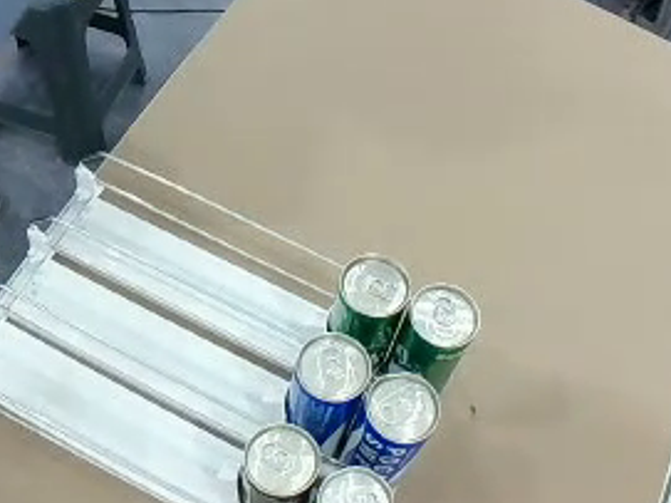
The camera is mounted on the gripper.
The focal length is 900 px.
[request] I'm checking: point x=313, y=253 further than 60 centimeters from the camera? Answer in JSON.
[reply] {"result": true}
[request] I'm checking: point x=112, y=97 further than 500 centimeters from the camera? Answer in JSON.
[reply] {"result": false}
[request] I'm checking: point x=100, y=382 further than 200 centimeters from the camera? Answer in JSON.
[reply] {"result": false}
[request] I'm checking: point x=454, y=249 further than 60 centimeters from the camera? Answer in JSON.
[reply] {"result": true}
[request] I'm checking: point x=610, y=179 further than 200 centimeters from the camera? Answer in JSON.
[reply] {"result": false}
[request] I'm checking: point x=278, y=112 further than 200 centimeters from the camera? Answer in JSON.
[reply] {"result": false}
